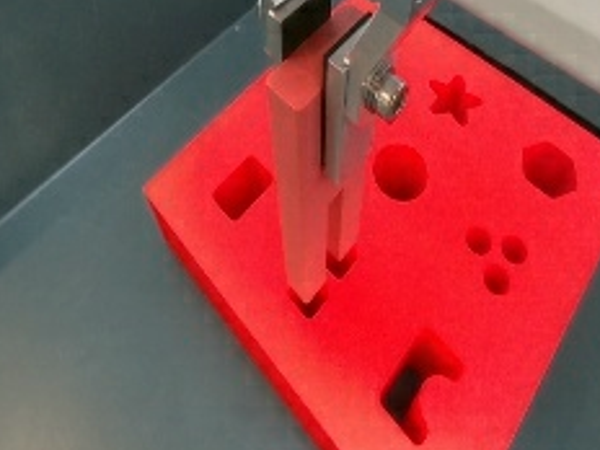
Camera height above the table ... 10.0 inches
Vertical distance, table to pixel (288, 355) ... 1.9 inches
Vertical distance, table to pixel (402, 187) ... 0.8 inches
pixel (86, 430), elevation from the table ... 0.0 inches
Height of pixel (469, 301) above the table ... 1.9 inches
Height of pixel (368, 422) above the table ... 1.9 inches
